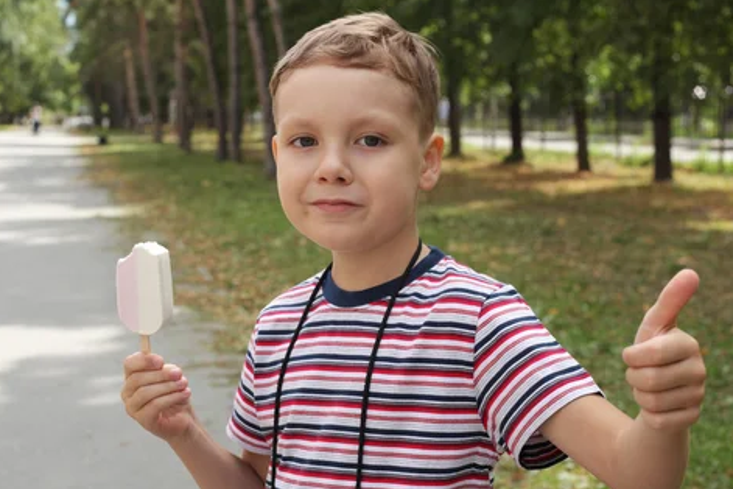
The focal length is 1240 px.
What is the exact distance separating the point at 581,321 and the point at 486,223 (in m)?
8.08

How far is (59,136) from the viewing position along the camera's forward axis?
253 ft

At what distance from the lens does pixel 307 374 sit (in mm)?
1934

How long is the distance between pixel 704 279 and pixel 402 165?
10714mm

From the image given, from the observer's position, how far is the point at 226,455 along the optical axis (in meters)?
2.16

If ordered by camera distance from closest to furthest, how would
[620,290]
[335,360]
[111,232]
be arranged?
1. [335,360]
2. [620,290]
3. [111,232]

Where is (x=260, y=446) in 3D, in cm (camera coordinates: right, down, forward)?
(-18, 34, 212)

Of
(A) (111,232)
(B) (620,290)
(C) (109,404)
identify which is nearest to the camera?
(C) (109,404)

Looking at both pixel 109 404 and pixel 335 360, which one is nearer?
pixel 335 360

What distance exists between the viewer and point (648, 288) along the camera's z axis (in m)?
11.3

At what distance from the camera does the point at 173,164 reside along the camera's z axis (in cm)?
3447

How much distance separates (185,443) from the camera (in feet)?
6.80

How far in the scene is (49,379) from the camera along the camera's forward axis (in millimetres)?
7676

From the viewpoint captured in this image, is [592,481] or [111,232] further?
[111,232]

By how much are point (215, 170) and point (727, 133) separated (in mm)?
24405

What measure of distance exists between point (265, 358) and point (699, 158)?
31.8 meters

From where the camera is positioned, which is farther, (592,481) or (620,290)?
(620,290)

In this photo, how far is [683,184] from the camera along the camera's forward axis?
26235 mm

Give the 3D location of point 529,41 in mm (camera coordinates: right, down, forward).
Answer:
(2519, -3131, 19079)

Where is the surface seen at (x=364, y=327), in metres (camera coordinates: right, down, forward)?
(0.00, 0.13, 1.91)

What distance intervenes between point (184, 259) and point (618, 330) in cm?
587

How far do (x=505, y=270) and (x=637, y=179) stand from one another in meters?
16.8

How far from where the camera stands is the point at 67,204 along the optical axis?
21.1 meters
